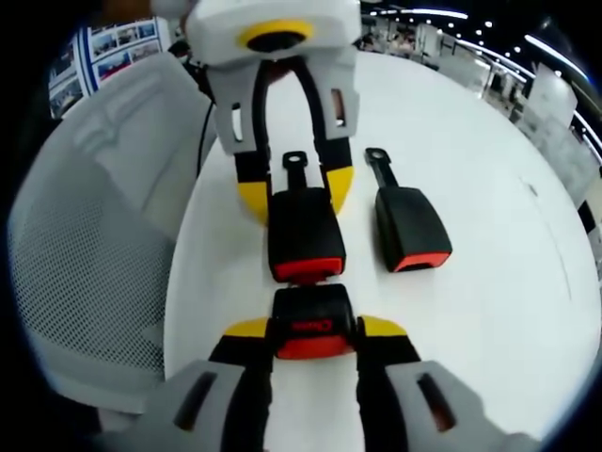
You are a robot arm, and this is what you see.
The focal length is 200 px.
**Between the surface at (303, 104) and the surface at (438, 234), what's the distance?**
I get 326 mm.

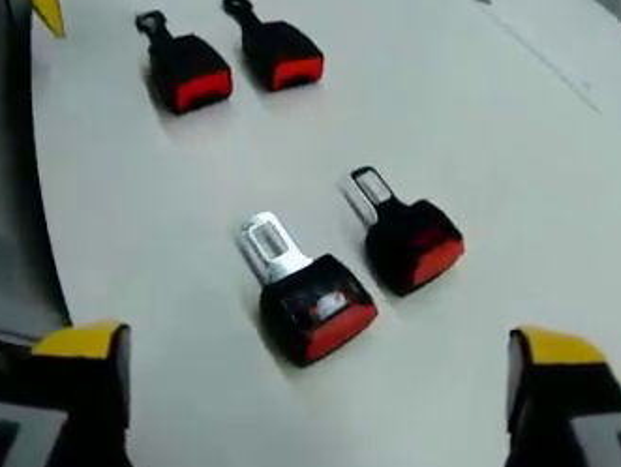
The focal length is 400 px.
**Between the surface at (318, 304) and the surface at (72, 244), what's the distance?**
I get 149 mm.

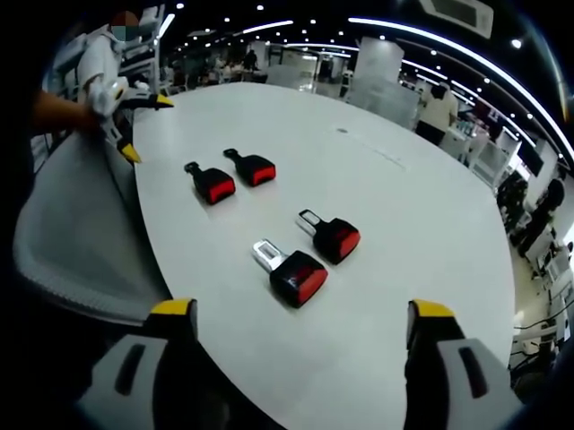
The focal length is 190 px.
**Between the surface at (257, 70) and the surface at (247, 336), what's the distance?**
I get 5082 mm.

